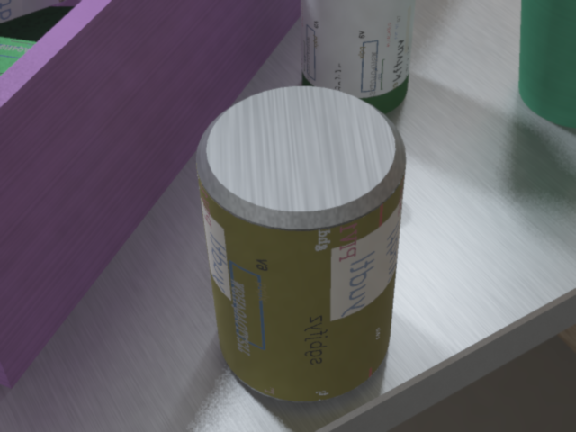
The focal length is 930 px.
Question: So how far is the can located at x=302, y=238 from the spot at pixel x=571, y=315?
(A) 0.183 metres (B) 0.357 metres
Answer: A

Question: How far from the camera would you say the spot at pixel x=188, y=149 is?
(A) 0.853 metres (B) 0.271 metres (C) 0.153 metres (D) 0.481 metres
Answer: D

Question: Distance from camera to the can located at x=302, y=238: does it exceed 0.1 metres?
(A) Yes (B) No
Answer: A

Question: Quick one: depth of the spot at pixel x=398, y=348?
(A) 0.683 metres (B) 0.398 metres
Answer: B

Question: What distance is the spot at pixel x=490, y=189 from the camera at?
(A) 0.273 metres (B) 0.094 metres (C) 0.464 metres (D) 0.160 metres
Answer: C

